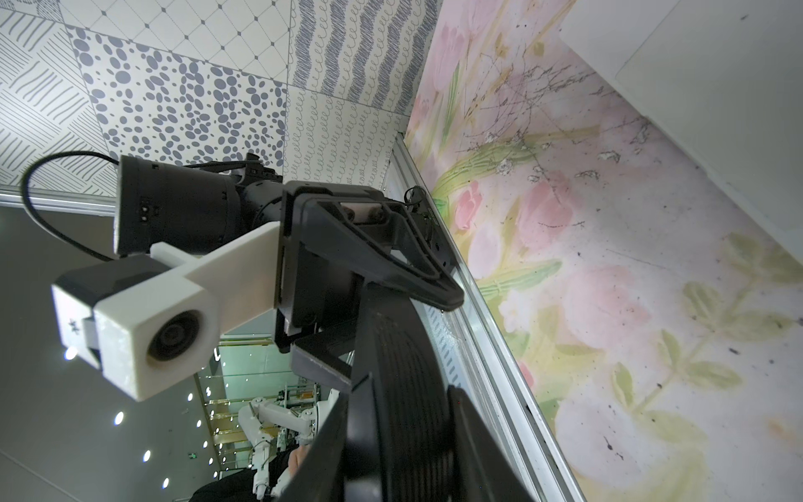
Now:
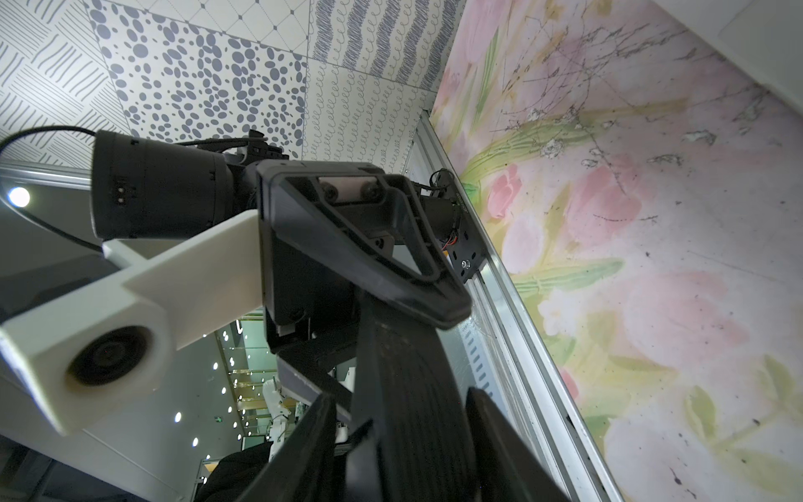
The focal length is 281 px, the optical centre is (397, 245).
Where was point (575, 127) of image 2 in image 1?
[521, 148]
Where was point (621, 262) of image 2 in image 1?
[560, 262]
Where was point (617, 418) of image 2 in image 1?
[563, 399]
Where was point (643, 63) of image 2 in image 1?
[568, 96]
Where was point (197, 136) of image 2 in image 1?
[177, 157]
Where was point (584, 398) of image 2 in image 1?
[538, 385]
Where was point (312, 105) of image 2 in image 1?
[292, 128]
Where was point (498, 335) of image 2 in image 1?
[467, 337]
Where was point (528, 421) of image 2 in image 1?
[494, 414]
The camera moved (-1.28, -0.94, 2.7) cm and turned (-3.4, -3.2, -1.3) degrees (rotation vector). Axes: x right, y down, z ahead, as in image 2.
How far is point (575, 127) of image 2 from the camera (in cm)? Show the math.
In image 1: (521, 148)
Lens distortion: small, but non-square pixels can throw off triangulation
Depth by eye ≈ 26.2 cm
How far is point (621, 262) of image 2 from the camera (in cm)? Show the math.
In image 1: (560, 262)
Lens distortion: small
Corrected for the turn = (560, 262) rotated by (3.4, 3.2, 1.3) degrees = (581, 250)
Disparity in x = 581 - 621 = -40 px
Pixels from centre = 581 - 397 = 184 px
Depth = (focal length × move right - pixels from centre × move ahead) / disparity = (281 × (-1.28) - 184 × 2.7) / (-40) = (-359.68 - 496.8) / (-40) = -856.48 / (-40) = 21.4 cm
